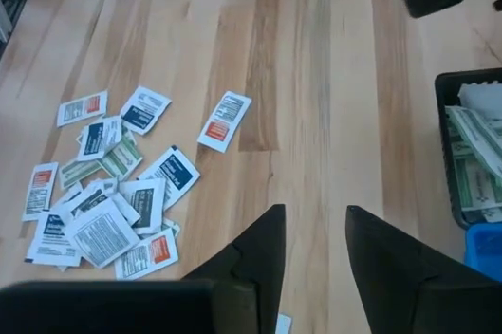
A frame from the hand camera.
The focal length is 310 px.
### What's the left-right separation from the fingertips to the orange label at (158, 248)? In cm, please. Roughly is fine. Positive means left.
+13

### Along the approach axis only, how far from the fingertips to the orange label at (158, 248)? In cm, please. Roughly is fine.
14

